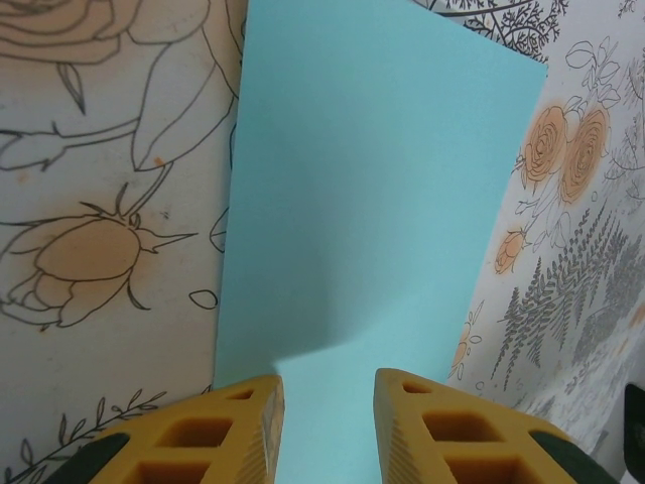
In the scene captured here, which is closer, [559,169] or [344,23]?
[344,23]

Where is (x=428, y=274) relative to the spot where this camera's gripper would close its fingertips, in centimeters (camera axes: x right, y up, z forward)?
(3.1, 2.5, 2.5)

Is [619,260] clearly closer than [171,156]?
No

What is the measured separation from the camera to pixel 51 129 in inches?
1.97

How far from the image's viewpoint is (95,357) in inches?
2.50

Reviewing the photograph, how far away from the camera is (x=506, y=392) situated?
207 millimetres

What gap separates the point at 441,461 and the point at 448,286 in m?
0.079

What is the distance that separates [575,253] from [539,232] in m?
0.058

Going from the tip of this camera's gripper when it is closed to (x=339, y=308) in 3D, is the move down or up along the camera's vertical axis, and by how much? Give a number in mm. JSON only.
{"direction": "up", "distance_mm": 19}

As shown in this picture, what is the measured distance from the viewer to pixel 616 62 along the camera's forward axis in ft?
0.499

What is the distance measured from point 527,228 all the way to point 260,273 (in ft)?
0.390

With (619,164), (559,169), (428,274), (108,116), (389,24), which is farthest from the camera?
(619,164)

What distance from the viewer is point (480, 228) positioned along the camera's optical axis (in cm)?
12.8

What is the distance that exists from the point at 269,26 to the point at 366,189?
39mm

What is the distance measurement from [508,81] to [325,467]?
0.407 feet

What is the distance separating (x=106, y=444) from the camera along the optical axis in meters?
0.061

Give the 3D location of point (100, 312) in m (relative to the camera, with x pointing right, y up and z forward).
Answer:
(-0.034, -0.011, 0.062)

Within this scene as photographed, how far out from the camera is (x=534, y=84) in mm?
119

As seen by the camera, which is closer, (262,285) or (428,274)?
(262,285)

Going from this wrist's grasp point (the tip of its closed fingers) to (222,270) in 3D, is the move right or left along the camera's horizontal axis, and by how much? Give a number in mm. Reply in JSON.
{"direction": "left", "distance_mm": 20}

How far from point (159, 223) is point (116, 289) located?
0.041 ft

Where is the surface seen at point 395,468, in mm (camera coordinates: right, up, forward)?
(14, -41, 71)

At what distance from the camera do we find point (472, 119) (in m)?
0.105

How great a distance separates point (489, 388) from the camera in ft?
0.620

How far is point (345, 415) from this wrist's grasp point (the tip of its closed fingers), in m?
0.028

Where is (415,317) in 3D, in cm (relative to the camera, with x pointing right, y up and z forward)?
(3.0, -2.3, 12.2)

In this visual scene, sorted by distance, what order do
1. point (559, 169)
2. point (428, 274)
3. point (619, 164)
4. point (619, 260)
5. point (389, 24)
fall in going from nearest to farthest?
point (389, 24) < point (428, 274) < point (559, 169) < point (619, 164) < point (619, 260)
